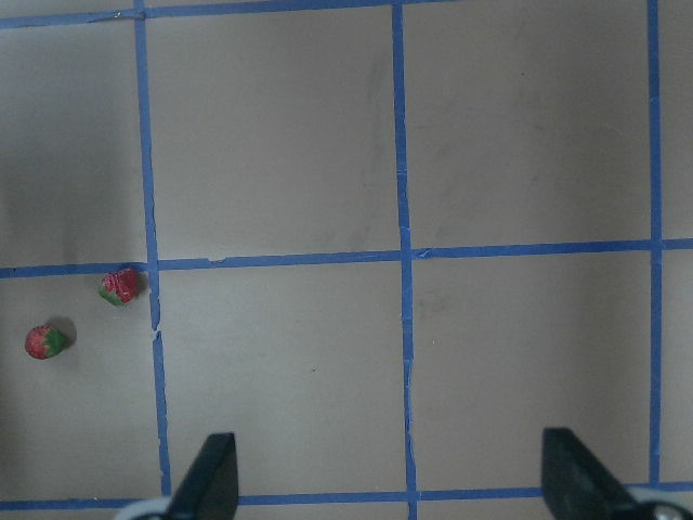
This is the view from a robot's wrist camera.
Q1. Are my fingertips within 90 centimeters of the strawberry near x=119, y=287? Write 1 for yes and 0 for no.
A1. 1

